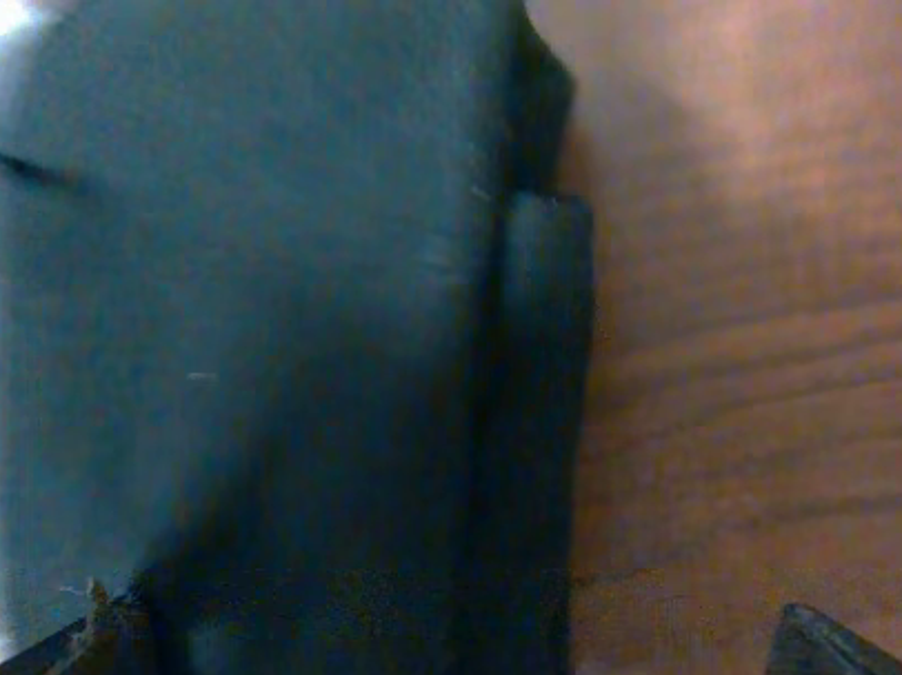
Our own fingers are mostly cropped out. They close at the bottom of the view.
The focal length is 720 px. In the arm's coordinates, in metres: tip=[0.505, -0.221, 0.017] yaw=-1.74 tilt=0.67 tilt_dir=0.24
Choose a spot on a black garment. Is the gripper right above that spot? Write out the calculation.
Black garment: at (298, 265)
Where the gripper would land: (491, 643)
Gap right in the image ≈ -0.028 m
Gap up in the image ≈ 0.059 m
Image right, in the arm's axes = (cos(yaw), sin(yaw)) = (cos(-1.74), sin(-1.74)) = (-0.168, -0.986)
Image up, in the arm's axes = (-sin(yaw), cos(yaw)) = (0.986, -0.168)
Move = gap right * image right + gap up * image up = -0.028 * (-0.168, -0.986) + 0.059 * (0.986, -0.168) = (0.063, 0.018) m
Target = tip + move = (0.505, -0.221) + (0.063, 0.018) = (0.568, -0.203) m
Distance to move = sqrt(0.063^2 + 0.018^2) = 0.066 m
Lined up (within 0.02 m)? 0.066 >= 0.02, so no
